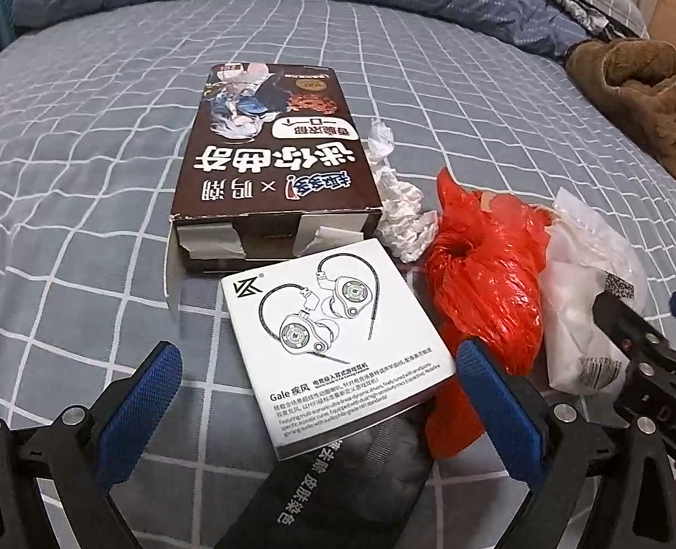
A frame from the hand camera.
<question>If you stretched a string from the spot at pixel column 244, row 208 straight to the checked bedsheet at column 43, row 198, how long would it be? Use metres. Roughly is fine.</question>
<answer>0.17 metres</answer>
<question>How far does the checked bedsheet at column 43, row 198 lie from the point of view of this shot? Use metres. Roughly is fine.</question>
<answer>0.17 metres</answer>
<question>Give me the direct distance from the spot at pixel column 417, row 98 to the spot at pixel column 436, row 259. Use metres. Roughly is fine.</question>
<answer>0.24 metres</answer>
